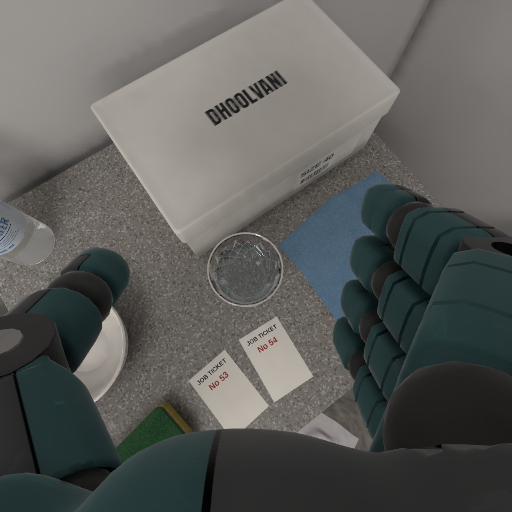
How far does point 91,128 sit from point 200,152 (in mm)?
225

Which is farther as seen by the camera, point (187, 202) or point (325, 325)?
point (325, 325)

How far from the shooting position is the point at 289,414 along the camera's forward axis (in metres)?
0.390

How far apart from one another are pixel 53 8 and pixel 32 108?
12.1 centimetres

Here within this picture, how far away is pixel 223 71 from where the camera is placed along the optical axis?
0.377 meters

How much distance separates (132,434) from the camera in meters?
0.355

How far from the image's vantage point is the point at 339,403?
44.44 inches

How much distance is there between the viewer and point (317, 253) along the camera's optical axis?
442 millimetres

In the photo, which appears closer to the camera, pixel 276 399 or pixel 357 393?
pixel 357 393

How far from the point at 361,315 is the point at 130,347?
346mm

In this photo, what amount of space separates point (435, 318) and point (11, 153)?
1.747 ft

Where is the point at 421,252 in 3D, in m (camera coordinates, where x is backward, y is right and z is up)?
(-0.109, 0.059, 0.001)

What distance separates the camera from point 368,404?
0.149m

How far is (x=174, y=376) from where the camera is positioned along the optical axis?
15.79 inches

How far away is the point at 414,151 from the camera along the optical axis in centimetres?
101.8

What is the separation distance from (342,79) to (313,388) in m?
0.388

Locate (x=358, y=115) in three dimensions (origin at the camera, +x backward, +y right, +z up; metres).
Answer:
(-0.361, 0.120, 0.165)

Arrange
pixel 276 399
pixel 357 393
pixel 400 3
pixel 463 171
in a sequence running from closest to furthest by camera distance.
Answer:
pixel 357 393
pixel 276 399
pixel 400 3
pixel 463 171

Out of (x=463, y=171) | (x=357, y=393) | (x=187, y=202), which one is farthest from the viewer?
(x=463, y=171)

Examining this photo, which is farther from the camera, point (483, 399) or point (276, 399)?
point (276, 399)

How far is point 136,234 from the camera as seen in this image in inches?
17.71

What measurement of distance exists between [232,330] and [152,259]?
0.501ft

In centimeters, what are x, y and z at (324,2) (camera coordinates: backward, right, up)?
(-52.9, 11.8, 43.6)
